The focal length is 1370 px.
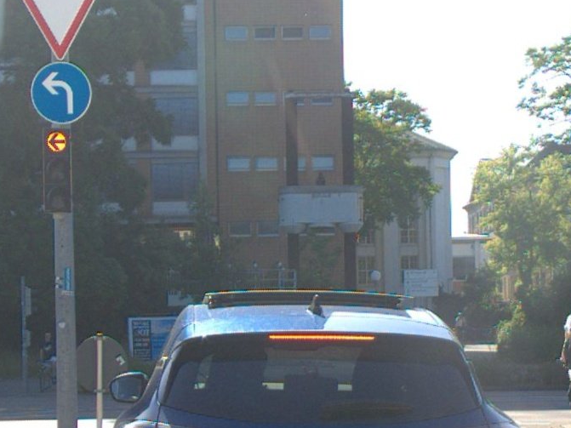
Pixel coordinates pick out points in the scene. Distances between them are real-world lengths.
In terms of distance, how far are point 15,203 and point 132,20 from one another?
859 centimetres

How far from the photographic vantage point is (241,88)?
8028 cm

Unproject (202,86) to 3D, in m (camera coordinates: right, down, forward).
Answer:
(-4.75, -6.99, 80.20)

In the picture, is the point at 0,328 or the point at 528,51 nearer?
the point at 0,328

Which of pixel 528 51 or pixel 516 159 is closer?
pixel 528 51

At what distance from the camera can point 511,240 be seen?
251 feet

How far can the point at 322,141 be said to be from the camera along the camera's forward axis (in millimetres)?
80253

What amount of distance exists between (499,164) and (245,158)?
14.6 m

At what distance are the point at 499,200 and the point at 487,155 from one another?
11.4 feet

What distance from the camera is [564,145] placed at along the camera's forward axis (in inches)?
2729

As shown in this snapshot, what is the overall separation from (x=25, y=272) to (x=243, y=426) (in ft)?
160

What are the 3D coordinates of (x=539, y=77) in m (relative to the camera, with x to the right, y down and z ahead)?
(12.83, -6.56, 69.86)

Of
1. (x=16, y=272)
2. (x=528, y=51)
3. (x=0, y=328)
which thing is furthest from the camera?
(x=528, y=51)

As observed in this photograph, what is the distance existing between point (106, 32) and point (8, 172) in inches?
344

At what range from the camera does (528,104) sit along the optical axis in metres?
69.0

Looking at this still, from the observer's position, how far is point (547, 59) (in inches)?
2754

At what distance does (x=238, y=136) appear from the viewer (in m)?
80.0

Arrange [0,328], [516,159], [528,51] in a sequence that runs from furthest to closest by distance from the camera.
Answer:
[516,159], [528,51], [0,328]

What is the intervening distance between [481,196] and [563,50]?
1425 cm

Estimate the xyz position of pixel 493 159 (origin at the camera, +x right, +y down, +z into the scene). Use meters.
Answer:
(11.90, -2.94, 78.65)

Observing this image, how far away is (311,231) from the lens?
6727 centimetres

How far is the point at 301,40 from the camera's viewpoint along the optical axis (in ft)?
264
